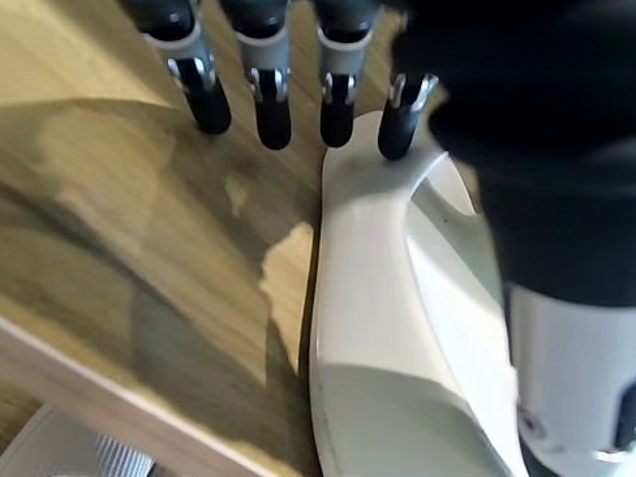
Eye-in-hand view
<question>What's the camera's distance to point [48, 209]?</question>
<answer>About 98 mm from the camera.</answer>
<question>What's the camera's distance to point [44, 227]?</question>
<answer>About 95 mm from the camera.</answer>
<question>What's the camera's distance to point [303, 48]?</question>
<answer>About 221 mm from the camera.</answer>
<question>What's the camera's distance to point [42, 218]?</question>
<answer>About 96 mm from the camera.</answer>
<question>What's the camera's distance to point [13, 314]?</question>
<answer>About 83 mm from the camera.</answer>
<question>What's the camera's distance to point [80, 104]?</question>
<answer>About 116 mm from the camera.</answer>
